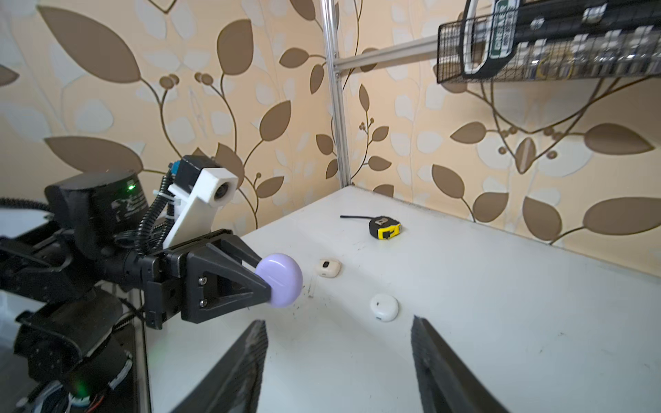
If the black-and-yellow tape measure slid steadily leftward across the picture while the lilac earbud at (279, 270) stayed put, would their side-to-side gap shrink at first?
[A] no
[B] yes
Answer: B
If a photographer sorted just the black-and-yellow tape measure and the lilac earbud at (279, 270) into near and far layers, would the lilac earbud at (279, 270) go in the foreground or the background?
[A] the background
[B] the foreground
Answer: B
If the photo were cut along a vertical line running between the lilac earbud at (279, 270) and the black-and-yellow tape measure, which piece would hold the lilac earbud at (279, 270), the right or left one?
[A] left
[B] right
Answer: A
